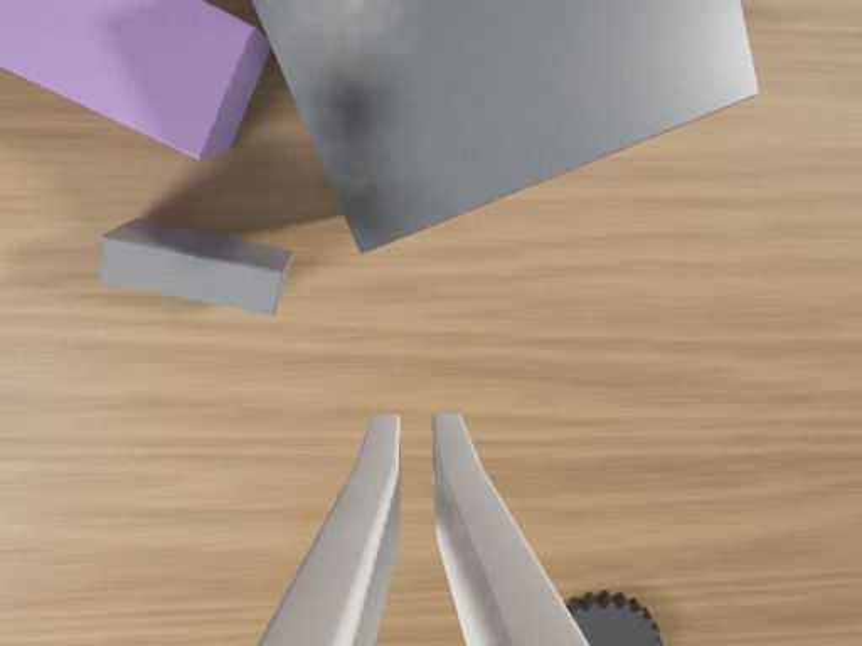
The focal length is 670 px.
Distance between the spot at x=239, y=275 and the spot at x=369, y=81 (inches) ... 3.2
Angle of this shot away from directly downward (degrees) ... 18
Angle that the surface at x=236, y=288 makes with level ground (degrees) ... 0
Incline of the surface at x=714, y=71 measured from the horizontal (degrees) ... 0
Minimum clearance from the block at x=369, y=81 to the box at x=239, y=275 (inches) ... 1.1
